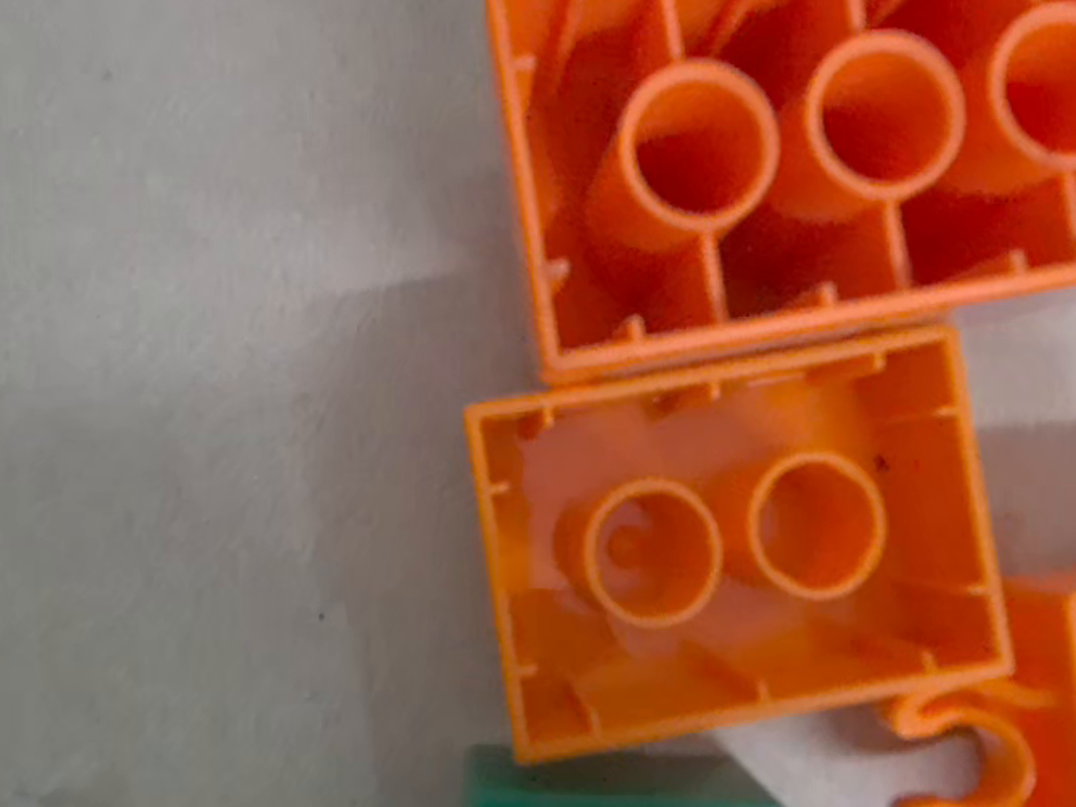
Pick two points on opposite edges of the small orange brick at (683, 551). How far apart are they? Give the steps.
Physical size ~ 4.8 cm
Edges: (492, 585), (983, 499)
Size in the image = sqrt((983 - 492)**2 + (585 - 499)**2) = 498 px
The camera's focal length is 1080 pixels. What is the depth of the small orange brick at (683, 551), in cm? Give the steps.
Depth = focal length * physical size / size in the image = 1080 * 4.8 / 498 = 10.4 cm
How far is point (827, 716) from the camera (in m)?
0.123
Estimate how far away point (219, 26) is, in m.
0.126
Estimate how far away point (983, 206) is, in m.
0.100
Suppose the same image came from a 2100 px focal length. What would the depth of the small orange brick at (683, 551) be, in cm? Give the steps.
Depth = focal length * physical size / size in the image = 2100 * 4.8 / 498 = 20.2 cm
